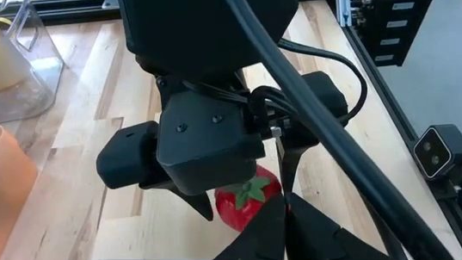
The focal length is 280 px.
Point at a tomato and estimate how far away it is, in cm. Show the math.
Pixel: (245, 199)
Edges: (221, 218), (268, 170)
Span in the image = sqrt((268 - 221)^2 + (218 - 170)^2) = 67 px
Actual span: about 6.0 cm
Depth = focal length * actual span / span in the image = 280 * 6.0 / 67 = 25.1 cm
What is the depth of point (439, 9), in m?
2.209
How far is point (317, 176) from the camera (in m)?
0.320
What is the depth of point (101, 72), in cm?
45.2
